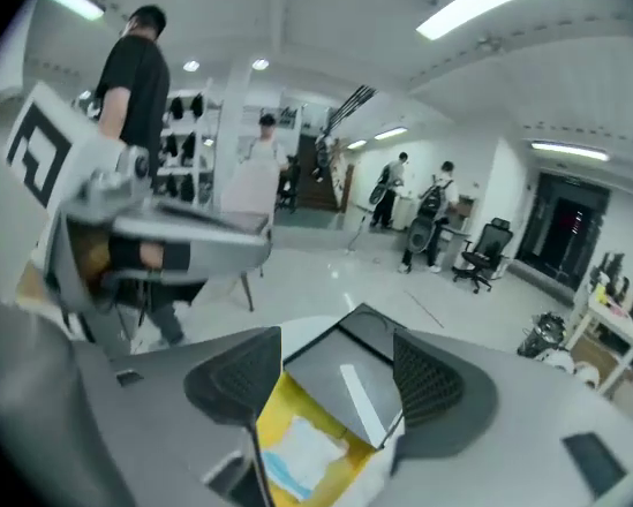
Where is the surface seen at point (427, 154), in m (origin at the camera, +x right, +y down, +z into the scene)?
(2.231, -2.040, 2.824)

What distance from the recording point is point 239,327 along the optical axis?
3.891 ft

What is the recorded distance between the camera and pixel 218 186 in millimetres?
2078

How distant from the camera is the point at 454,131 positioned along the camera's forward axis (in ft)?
6.914

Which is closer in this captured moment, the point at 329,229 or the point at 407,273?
the point at 407,273

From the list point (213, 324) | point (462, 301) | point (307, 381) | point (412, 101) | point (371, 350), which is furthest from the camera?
point (412, 101)

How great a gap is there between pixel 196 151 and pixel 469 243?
3711mm

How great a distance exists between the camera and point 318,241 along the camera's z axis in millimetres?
2680

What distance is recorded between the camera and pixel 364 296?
168.7 cm

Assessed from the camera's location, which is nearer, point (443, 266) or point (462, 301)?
point (462, 301)

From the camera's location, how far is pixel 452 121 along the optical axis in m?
2.028

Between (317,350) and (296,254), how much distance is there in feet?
7.096

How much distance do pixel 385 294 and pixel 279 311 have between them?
1089 millimetres

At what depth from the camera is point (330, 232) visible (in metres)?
2.668

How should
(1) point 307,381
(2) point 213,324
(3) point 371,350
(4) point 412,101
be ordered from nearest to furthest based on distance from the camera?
(1) point 307,381 → (3) point 371,350 → (2) point 213,324 → (4) point 412,101

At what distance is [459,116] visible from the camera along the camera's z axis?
1.943 metres

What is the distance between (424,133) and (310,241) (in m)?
3.384

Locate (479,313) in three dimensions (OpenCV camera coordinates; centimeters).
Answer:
(178.5, 70.8, 140.0)

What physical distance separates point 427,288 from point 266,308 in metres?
1.832

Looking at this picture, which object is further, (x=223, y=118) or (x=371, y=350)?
(x=223, y=118)

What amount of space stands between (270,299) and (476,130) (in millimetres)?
3763

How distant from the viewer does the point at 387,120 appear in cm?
331.0

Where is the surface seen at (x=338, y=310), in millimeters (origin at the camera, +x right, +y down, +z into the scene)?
(186, 503, 1481)
